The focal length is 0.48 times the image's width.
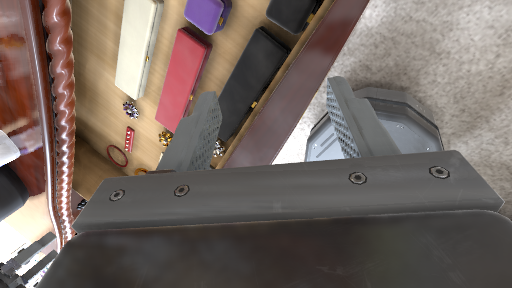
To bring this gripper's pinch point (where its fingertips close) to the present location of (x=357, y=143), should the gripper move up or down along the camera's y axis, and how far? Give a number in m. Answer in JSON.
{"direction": "down", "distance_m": 0.029}

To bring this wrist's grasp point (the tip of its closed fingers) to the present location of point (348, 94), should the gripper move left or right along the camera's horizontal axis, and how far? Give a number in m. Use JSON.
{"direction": "right", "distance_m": 0.038}

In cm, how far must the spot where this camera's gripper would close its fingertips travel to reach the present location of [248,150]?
14.3

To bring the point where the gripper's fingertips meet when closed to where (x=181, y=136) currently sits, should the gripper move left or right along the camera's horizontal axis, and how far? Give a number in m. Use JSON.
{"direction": "left", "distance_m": 0.046}

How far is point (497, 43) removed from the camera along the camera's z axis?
85.3 cm

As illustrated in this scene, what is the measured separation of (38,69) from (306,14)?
332 millimetres

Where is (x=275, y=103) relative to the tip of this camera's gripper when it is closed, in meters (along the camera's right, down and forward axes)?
(0.009, -0.011, 0.090)

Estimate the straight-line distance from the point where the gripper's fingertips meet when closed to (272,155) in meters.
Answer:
0.133

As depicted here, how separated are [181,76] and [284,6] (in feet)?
0.670

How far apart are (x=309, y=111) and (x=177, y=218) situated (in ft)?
4.073

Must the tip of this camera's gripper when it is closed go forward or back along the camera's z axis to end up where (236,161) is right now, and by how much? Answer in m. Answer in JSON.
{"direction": "forward", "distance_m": 0.155}

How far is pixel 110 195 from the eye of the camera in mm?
79

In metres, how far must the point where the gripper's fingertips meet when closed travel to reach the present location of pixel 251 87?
0.216

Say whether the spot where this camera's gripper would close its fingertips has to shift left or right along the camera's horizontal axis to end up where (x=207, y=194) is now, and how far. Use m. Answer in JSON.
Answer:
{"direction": "left", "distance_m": 0.024}

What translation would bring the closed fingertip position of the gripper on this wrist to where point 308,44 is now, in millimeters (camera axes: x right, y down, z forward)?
(33, -53, 49)

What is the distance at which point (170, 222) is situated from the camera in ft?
0.223

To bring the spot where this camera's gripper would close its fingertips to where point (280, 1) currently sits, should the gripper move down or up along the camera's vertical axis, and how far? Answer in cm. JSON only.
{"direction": "up", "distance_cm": 12.9}

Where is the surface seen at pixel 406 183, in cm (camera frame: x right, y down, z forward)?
(3.9, 1.0, 6.6)

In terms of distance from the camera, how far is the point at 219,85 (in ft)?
1.379

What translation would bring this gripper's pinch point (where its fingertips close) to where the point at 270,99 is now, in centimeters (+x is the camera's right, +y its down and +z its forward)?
(0.4, -1.5, 9.0)
